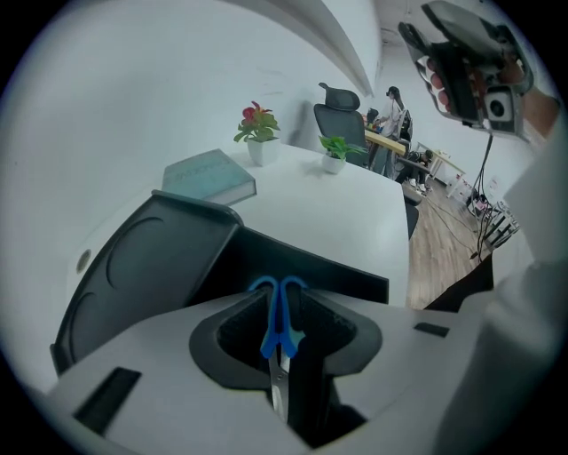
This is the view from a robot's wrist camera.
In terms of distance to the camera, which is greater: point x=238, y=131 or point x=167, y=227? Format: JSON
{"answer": "point x=238, y=131"}
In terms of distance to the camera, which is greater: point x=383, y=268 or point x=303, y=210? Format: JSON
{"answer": "point x=303, y=210"}
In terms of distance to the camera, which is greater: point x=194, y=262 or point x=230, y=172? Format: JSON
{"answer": "point x=230, y=172"}
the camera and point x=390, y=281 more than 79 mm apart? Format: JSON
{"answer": true}
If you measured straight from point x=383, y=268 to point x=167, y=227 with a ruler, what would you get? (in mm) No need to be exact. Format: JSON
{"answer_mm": 264}
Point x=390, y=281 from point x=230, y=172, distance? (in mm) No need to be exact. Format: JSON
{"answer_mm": 324}
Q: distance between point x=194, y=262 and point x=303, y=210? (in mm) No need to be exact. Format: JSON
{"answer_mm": 181}
